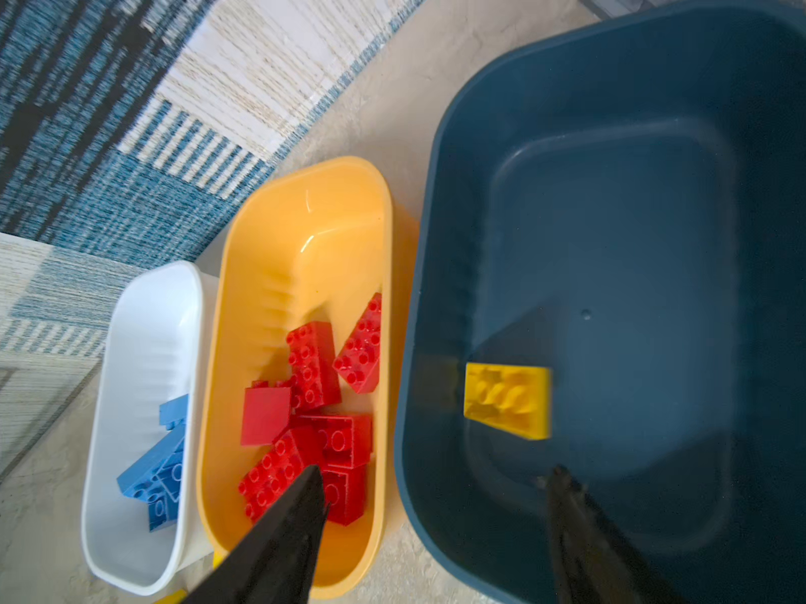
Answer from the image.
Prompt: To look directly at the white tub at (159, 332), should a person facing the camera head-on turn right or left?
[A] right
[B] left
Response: A

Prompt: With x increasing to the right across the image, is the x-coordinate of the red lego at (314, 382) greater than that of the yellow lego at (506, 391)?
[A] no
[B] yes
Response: A

